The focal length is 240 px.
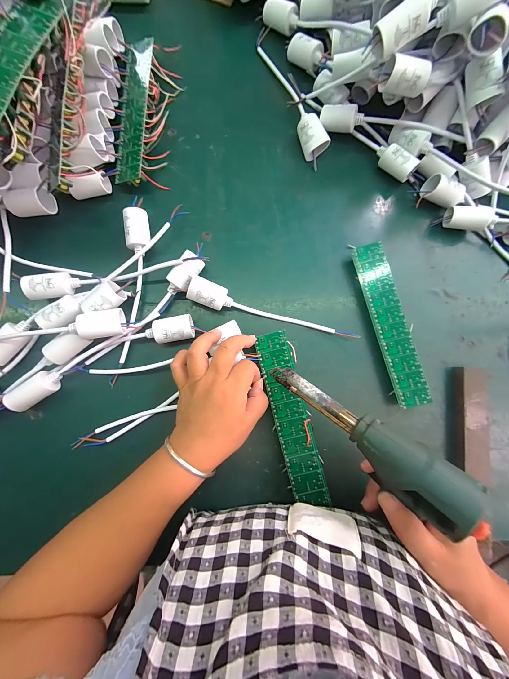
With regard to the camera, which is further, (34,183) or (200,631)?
(34,183)

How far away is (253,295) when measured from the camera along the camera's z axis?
315 mm

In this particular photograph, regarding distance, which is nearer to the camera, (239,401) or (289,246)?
(239,401)

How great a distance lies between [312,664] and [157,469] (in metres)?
0.168

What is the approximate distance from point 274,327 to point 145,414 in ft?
0.616

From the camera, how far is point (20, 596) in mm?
197

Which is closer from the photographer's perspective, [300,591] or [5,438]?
[300,591]

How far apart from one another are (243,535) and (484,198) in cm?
48.2

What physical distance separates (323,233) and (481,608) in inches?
15.24

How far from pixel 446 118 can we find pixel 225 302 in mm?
352

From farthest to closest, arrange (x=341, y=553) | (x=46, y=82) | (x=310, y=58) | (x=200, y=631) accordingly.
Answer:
(x=310, y=58) > (x=46, y=82) > (x=341, y=553) > (x=200, y=631)

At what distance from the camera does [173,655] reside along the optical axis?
13.9cm

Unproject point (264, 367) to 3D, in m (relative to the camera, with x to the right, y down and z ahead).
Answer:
(0.012, 0.033, 0.291)

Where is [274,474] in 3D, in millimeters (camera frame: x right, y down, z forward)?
(24, 159, 289)

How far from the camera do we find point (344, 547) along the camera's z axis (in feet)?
0.616

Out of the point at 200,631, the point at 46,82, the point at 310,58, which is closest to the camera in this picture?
the point at 200,631

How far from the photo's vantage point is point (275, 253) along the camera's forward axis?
0.320m

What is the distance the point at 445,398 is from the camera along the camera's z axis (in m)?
0.306

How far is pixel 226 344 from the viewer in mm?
249

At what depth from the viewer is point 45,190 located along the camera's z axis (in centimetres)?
28.0

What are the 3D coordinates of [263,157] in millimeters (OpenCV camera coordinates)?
(12, -248, 334)

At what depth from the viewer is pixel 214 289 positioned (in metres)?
0.288

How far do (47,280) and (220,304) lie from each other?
0.643 ft
